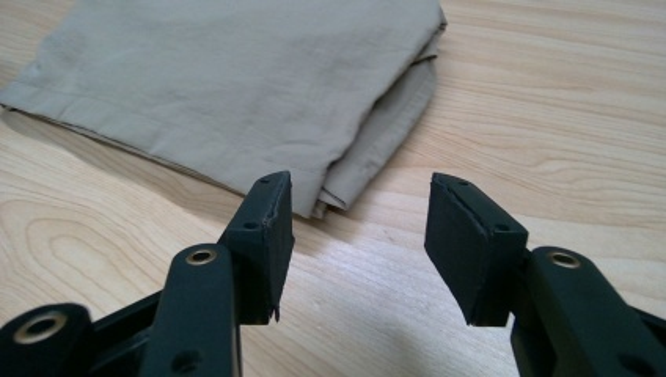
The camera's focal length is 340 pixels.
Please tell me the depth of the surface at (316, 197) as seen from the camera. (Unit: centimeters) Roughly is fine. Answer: 15 centimeters
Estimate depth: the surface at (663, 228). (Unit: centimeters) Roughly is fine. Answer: 15 centimeters
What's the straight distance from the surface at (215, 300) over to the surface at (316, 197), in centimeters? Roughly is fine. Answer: 9 centimeters
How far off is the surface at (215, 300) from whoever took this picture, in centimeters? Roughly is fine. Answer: 6 centimeters
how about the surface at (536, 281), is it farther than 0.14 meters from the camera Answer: no
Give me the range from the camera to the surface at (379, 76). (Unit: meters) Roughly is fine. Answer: 0.18 meters
